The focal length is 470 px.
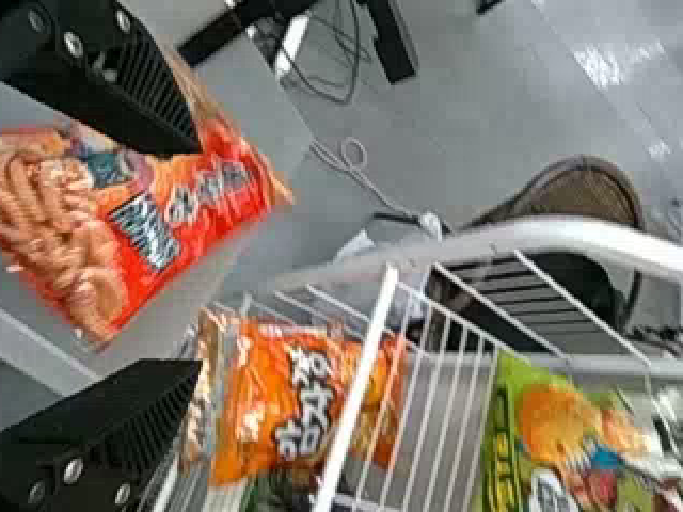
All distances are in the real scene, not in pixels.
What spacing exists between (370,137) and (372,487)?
1.329m

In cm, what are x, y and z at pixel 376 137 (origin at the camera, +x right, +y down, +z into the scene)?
(13.1, -43.7, 170.2)

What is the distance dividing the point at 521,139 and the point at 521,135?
0.024 m

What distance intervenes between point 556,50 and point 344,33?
1597mm

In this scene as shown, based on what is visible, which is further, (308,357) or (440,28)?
(440,28)

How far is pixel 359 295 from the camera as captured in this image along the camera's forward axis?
935 millimetres

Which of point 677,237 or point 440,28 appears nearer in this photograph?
point 440,28

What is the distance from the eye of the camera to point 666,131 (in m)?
3.329

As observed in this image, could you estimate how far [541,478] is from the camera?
353mm

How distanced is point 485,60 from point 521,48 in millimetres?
383

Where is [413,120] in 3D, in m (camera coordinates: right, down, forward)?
(0.286, -0.539, 1.830)

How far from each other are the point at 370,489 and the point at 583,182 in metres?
0.858

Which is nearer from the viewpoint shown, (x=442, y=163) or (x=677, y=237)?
(x=442, y=163)

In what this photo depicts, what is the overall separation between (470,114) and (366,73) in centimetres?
59.6

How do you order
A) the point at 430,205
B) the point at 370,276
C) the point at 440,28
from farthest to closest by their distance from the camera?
the point at 440,28
the point at 430,205
the point at 370,276

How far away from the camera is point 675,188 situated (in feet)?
10.944

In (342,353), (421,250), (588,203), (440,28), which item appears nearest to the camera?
(421,250)

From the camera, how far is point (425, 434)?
0.581 metres

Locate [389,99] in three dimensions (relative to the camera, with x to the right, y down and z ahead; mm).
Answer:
(186, -604, 1773)

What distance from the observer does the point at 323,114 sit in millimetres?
1578

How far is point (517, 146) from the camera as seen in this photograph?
2246 millimetres

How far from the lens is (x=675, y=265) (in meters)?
0.256

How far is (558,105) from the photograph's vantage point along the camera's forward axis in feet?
8.343
